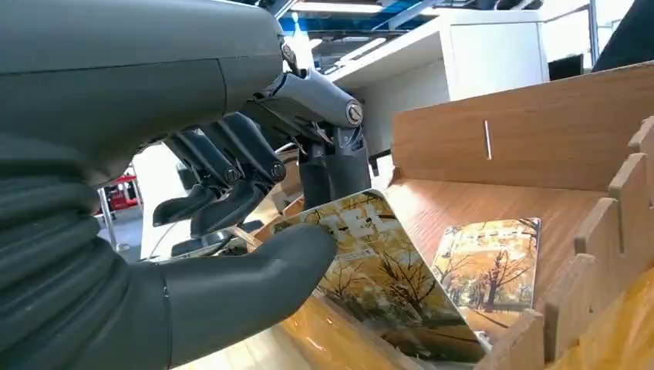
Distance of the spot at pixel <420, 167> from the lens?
The spot at pixel <420, 167> has a depth from the camera of 30.8 cm.

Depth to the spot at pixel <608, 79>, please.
The z-distance from the camera to the spot at pixel <608, 79> is 17.2 cm.

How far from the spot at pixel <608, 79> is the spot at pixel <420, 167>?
The distance of the spot at pixel <420, 167> from the spot at pixel <608, 79> is about 15.5 cm.

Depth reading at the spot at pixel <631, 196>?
The camera sees the spot at pixel <631, 196> at a depth of 10.6 cm.

